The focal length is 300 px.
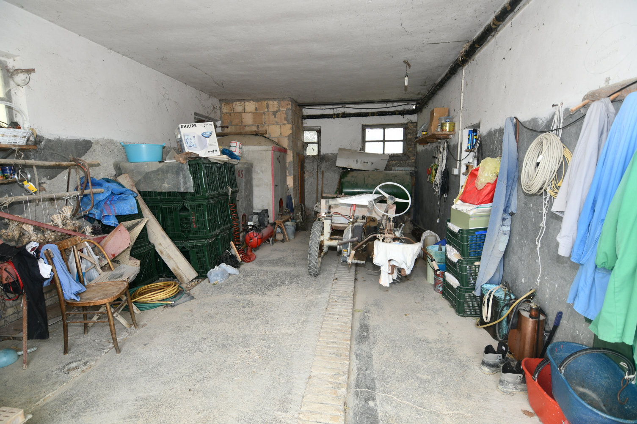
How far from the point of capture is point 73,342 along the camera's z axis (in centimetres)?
271

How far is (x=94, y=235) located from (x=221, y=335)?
212 centimetres

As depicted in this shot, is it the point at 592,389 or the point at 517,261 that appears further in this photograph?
the point at 517,261

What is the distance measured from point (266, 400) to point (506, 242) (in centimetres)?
264

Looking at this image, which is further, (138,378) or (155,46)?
(155,46)

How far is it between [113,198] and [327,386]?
335 centimetres

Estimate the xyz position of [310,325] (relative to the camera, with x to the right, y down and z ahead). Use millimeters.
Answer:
(-77, 1152, 3002)

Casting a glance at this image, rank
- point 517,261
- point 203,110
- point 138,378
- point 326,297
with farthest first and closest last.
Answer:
1. point 203,110
2. point 326,297
3. point 517,261
4. point 138,378

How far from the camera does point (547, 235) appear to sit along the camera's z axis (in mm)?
2408

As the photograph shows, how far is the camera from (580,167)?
1869 millimetres

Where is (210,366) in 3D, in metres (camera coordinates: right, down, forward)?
(-0.87, 1.25, 2.38)

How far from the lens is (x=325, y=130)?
28.1 ft

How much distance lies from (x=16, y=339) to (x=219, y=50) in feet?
13.2

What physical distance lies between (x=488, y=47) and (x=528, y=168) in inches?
77.0

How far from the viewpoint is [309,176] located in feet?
28.8

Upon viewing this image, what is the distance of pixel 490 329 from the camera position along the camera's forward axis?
284 cm

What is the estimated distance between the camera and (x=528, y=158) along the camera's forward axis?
2543 millimetres

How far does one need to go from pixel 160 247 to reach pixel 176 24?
2.81m

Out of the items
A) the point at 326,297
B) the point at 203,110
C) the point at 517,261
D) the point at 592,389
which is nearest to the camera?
the point at 592,389

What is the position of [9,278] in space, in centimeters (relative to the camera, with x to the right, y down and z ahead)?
(-238, 51, 227)

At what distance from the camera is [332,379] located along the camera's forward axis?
2.22 metres

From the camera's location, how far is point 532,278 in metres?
2.61

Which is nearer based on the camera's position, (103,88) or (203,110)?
(103,88)
